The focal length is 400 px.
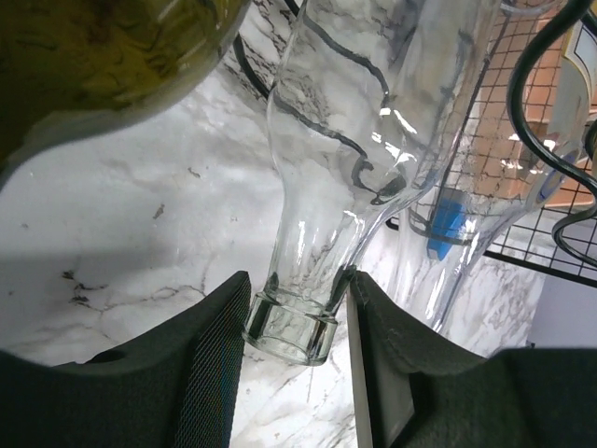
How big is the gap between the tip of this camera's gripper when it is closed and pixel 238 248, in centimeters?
4.3

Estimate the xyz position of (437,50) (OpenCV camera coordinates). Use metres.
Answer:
(0.043, -0.054, 0.123)

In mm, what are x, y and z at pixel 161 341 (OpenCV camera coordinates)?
(-28, 24, 83)

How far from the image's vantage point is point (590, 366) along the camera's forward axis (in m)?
0.032

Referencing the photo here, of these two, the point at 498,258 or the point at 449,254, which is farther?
the point at 498,258

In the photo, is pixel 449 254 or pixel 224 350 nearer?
pixel 224 350

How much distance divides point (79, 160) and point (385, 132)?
9.4 cm

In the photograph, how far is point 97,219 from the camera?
0.135 metres

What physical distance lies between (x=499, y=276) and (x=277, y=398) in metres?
0.396

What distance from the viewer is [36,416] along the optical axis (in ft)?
0.125

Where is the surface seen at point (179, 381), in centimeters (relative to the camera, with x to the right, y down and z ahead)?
(-1.9, 2.6, 6.6)

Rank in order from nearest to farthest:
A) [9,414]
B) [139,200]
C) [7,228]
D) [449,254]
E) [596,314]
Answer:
[9,414], [7,228], [139,200], [449,254], [596,314]

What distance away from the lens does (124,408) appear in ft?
0.166

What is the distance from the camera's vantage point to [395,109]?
0.396ft

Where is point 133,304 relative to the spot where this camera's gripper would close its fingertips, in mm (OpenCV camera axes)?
(-61, 9, 3)

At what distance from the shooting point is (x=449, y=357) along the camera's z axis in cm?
7.1

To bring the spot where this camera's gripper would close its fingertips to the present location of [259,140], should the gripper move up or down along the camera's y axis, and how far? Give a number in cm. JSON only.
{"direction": "up", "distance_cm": 5.6}

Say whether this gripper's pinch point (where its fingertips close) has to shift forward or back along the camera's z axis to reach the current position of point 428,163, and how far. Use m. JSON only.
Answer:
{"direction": "back", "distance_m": 0.023}

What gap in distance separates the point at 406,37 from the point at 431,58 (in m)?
0.010

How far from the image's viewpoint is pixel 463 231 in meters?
0.177

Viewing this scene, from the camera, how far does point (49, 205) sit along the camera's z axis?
0.124 meters

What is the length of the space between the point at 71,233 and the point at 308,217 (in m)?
0.075

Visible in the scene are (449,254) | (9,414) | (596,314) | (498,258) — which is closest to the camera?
(9,414)

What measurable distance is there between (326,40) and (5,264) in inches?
4.50

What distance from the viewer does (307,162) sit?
4.76 inches

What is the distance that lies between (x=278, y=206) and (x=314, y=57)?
85 millimetres

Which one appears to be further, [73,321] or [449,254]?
[449,254]
